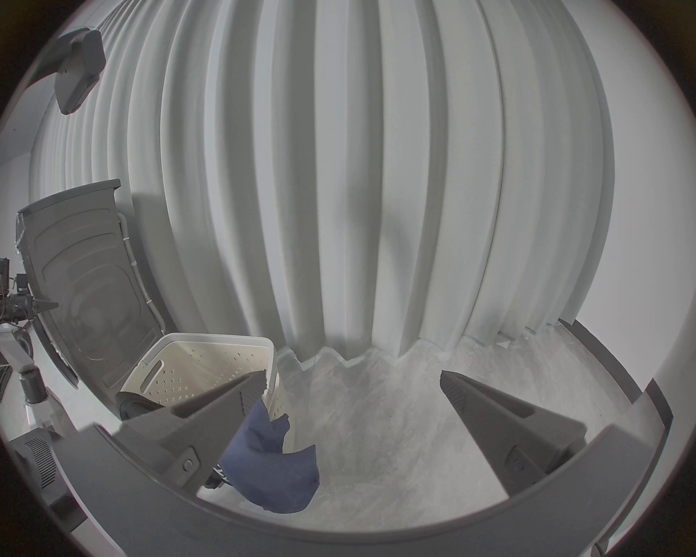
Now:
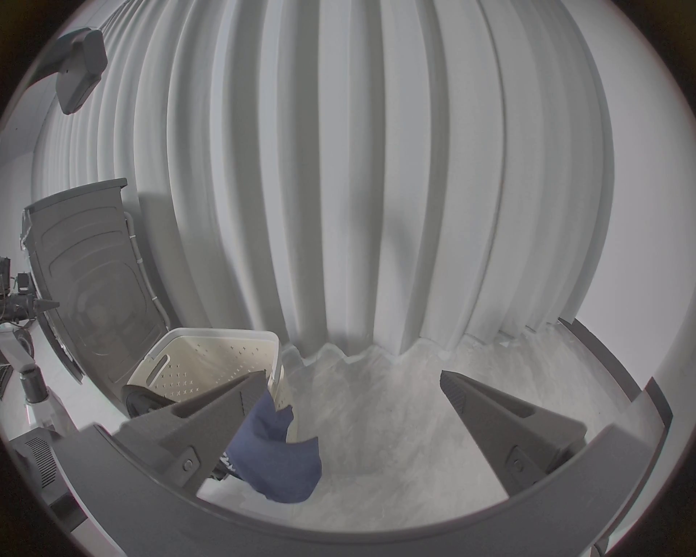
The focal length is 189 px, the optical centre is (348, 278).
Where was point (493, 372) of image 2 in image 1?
[493, 375]
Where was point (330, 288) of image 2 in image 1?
[327, 291]
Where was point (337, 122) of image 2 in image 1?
[333, 120]
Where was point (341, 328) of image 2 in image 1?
[339, 331]
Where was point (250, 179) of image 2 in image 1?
[244, 179]
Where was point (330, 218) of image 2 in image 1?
[327, 218]
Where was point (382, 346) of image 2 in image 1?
[382, 349]
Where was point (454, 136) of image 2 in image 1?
[454, 134]
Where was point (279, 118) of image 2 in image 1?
[273, 115]
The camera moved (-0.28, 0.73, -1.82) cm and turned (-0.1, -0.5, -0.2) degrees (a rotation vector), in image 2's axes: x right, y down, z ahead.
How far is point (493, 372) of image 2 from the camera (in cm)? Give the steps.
Same point in image 1: (493, 375)
Lens distortion: too large to triangulate
Depth ≈ 64.7 cm
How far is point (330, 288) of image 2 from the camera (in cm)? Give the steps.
Same point in image 1: (327, 291)
Lens distortion: small
Without the rotation = (327, 291) rotated by (0.1, 0.5, 0.2) degrees = (329, 291)
Shift in y = 291 - 288 = 3 px, too small to triangulate
Depth ≈ 70.3 cm
